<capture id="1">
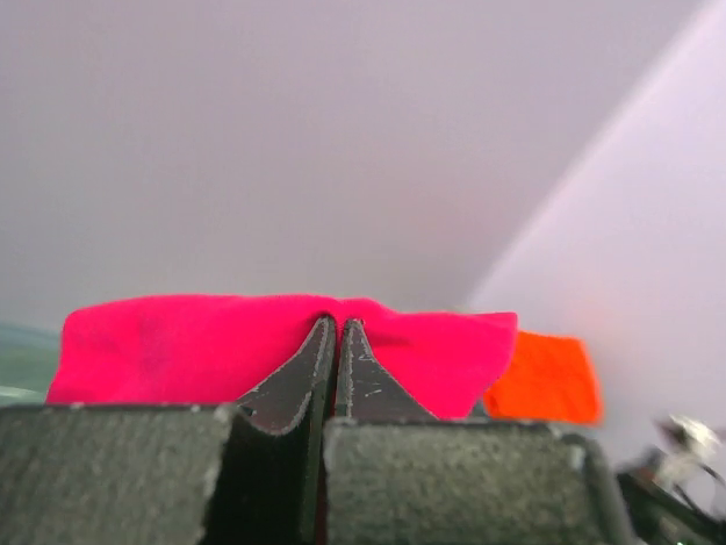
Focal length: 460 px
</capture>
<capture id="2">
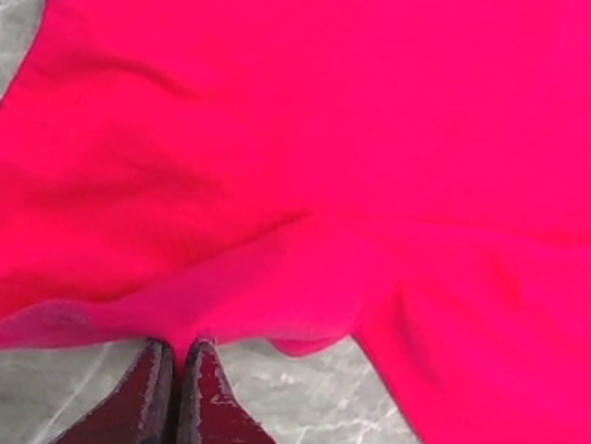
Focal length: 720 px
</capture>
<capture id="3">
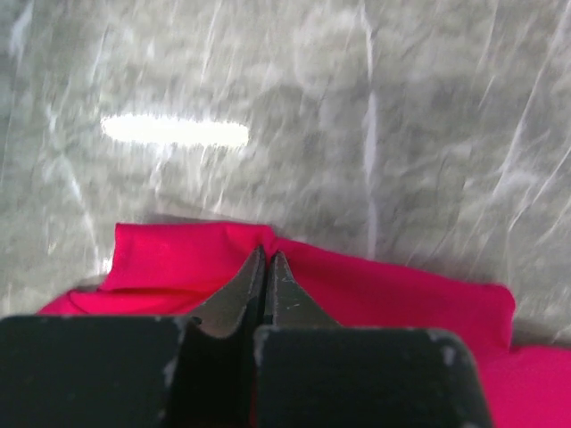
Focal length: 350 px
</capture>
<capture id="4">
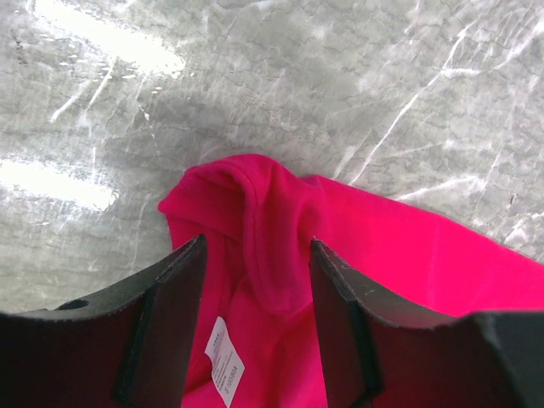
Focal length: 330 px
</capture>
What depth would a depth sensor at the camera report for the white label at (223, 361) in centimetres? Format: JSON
{"value_cm": 17.3}
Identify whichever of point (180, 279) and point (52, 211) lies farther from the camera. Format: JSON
{"value": "point (52, 211)"}
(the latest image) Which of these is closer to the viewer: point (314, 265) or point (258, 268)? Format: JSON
{"value": "point (314, 265)"}
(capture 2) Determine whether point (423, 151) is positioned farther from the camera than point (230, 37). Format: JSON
{"value": true}
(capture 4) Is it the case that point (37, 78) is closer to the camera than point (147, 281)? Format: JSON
{"value": false}
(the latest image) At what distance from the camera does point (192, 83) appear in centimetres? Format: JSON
{"value_cm": 15.6}
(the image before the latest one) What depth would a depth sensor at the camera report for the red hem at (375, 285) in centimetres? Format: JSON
{"value_cm": 15.3}
